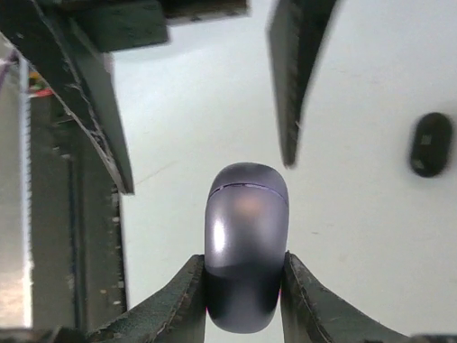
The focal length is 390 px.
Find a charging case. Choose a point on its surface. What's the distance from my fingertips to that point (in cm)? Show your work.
Where the fingertips would meet: at (245, 262), depth: about 14.9 cm
Charging case: at (246, 244), depth: about 12.2 cm
Ahead = object depth - fingertip depth = 12.2 - 14.9 = -2.7 cm
Right of the fingertips: about 0.0 cm
Down from the fingertips: about -0.9 cm
Straight-line distance = sqrt(ahead^2 + right^2 + down^2) = sqrt((-2.7)^2 + 0.0^2 + (-0.9)^2) = 2.8 cm
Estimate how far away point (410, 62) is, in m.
0.414
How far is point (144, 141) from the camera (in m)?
0.466
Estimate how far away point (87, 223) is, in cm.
46.1
